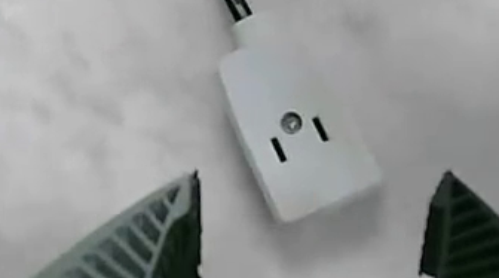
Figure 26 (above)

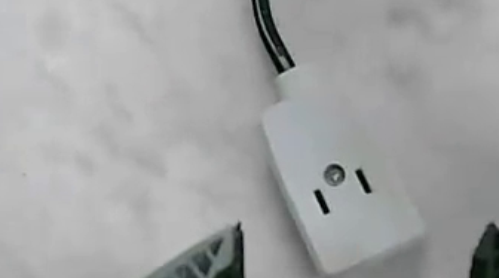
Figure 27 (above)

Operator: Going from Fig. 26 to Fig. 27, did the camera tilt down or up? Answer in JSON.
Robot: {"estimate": "up"}
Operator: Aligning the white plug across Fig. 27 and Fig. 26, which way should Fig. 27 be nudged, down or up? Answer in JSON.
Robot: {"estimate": "up"}
